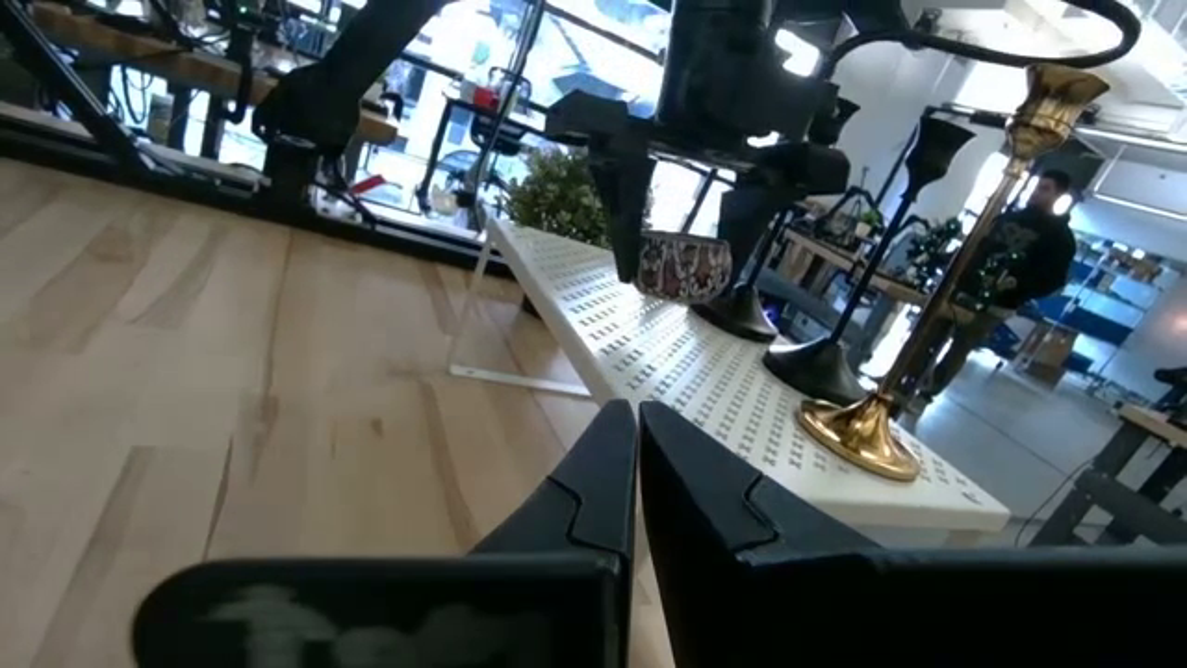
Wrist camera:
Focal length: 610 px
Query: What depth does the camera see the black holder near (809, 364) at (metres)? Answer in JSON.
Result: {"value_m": 0.369}
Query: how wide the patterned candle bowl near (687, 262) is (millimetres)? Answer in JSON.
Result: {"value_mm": 50}
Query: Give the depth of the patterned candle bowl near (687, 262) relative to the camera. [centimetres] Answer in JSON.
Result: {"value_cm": 32.7}
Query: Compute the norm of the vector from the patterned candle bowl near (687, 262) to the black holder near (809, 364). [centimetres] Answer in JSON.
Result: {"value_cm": 10.8}
